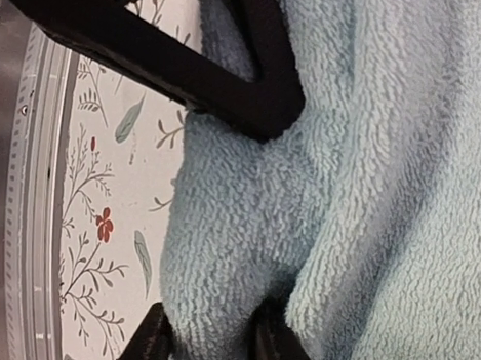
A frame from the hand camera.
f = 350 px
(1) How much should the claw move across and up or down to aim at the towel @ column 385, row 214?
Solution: 1.6 in to the right; 1.6 in up
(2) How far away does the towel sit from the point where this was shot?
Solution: 2.9 in
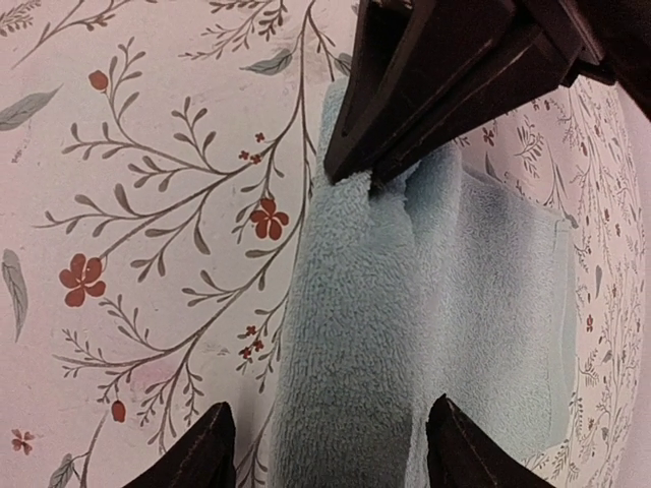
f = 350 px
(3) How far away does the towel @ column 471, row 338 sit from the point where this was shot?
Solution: 6.1 in
